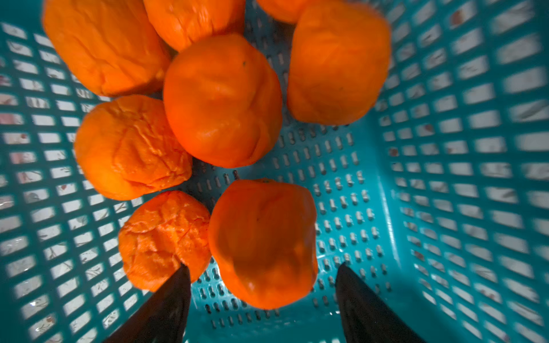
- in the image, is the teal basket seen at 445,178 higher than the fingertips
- Yes.
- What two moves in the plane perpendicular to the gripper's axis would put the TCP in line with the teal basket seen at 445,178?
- Go 0.100 meters right and 0.035 meters up.
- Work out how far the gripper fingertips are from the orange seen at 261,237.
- Estimated at 0.021 meters.
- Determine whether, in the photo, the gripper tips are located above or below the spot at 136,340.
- The gripper tips appear above the spot at 136,340 in the photo.
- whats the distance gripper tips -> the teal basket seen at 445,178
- About 0.111 meters straight-line.
